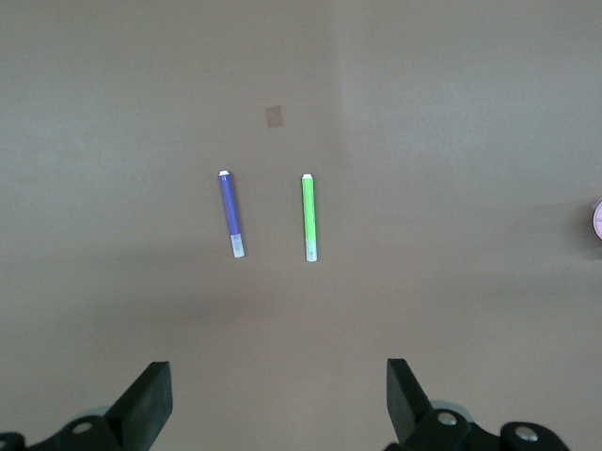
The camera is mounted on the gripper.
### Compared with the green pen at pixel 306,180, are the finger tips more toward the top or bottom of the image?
Bottom.

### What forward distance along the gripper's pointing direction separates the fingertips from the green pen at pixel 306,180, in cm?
39.1

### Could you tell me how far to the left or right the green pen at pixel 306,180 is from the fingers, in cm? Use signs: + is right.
+1.3

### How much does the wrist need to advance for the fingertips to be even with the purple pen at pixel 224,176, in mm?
390

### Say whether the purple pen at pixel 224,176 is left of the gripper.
Yes.

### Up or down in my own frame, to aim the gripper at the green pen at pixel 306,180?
up

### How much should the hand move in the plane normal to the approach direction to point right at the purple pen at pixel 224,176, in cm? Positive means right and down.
[-10.9, -10.8]

